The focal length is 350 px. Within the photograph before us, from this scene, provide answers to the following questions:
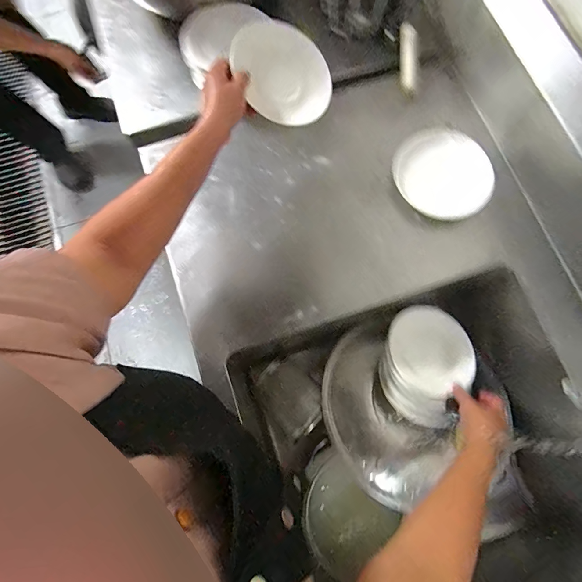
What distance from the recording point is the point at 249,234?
561 millimetres

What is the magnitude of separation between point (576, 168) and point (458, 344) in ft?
1.03

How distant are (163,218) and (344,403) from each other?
0.43m

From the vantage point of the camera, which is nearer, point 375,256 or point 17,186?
point 375,256

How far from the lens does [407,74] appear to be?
0.61m

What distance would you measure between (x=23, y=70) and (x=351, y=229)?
5.623 ft

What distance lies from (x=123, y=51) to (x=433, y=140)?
0.63 meters

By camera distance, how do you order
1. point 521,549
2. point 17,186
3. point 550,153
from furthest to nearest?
1. point 17,186
2. point 521,549
3. point 550,153

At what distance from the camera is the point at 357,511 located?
598 millimetres

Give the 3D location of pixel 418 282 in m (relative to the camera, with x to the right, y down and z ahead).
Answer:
(0.202, -0.013, 0.556)

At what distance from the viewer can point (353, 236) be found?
0.58 metres

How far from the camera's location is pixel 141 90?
67.0 centimetres

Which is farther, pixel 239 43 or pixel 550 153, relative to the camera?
pixel 550 153

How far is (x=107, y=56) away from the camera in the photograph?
712mm

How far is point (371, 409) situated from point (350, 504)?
16.5 cm

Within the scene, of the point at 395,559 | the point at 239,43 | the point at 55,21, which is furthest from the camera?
the point at 55,21

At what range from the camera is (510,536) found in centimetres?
61.3

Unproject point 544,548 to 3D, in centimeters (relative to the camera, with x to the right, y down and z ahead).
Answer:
(40.6, 41.2, 56.4)

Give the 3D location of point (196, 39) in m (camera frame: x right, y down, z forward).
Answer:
(-0.152, -0.404, 0.567)

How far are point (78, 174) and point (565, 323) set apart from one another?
193.0 centimetres

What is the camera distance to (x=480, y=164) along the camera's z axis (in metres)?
0.55

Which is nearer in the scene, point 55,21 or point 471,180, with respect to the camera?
point 471,180

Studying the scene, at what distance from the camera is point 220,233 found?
554mm
